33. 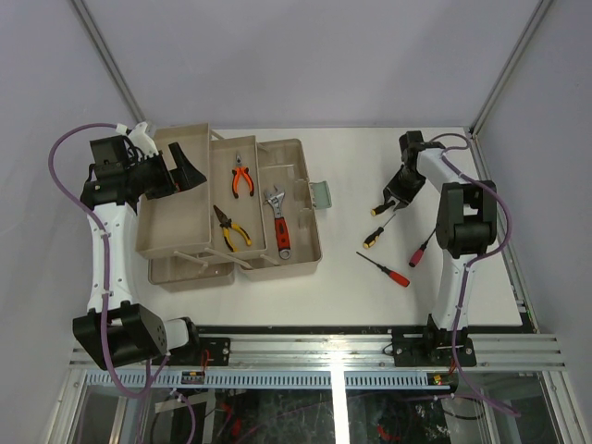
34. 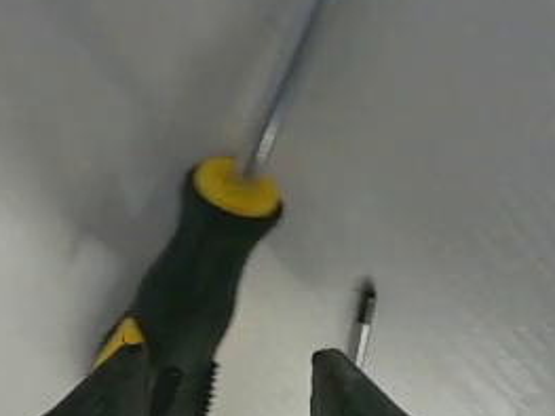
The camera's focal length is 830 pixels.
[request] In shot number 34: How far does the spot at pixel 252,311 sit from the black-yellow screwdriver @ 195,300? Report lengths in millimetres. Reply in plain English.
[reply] approx 25 millimetres
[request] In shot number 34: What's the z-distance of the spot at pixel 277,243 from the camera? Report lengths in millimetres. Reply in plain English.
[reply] It's roughly 159 millimetres from the lens.
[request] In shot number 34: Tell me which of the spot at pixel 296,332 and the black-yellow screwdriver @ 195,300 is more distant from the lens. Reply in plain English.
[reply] The more distant is the spot at pixel 296,332.
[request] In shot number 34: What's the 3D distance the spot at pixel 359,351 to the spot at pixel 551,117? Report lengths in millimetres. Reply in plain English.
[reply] Straight line: 63 millimetres.
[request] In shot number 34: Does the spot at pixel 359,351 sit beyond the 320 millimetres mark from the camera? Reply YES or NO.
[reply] NO.
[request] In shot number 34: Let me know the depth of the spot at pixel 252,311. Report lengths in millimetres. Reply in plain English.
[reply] Depth: 170 millimetres.
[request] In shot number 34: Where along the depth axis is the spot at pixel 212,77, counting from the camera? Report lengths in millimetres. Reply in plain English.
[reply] Around 139 millimetres.
